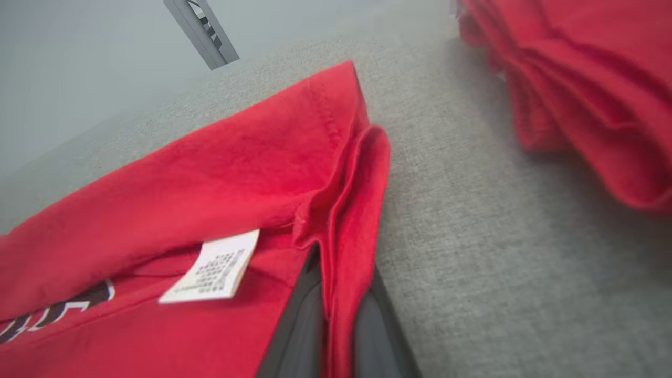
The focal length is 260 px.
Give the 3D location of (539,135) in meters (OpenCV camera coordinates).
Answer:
(0.069, -0.024, 0.085)

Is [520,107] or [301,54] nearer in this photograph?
[520,107]

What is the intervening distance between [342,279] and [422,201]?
4.6cm

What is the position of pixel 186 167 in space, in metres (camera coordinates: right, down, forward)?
(-0.070, -0.020, 0.122)

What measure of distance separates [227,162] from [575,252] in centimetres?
13.4

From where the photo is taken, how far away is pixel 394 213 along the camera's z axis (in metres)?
0.100

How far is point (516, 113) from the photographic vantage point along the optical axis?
100mm

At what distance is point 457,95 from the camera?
0.418ft

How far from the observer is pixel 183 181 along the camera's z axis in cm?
12.4

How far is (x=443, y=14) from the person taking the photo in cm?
18.9

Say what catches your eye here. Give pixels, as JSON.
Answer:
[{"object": "white label", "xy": [212, 268]}]

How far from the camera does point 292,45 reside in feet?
0.824

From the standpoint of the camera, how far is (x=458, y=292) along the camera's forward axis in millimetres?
80

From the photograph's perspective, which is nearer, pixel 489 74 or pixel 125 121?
pixel 489 74

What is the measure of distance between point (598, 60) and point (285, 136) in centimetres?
10.2

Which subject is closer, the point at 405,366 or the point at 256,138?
the point at 405,366

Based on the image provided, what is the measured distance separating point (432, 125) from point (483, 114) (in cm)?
2.2

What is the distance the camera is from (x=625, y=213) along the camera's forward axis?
7.6cm
